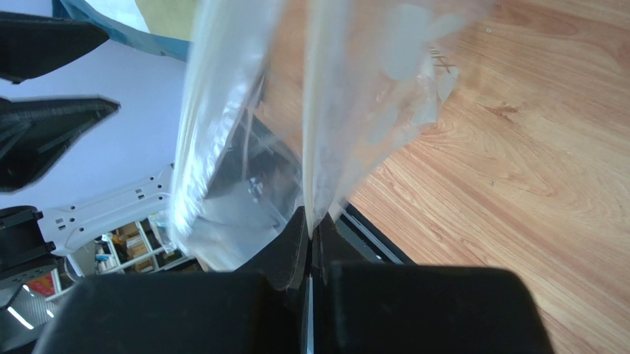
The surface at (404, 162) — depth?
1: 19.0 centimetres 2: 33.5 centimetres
2

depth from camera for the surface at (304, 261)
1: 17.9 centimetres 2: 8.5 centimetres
2

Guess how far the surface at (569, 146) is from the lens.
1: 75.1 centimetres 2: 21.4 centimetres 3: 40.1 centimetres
2

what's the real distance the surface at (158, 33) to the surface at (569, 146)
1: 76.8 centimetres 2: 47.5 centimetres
2

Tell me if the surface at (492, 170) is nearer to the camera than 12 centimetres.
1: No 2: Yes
1

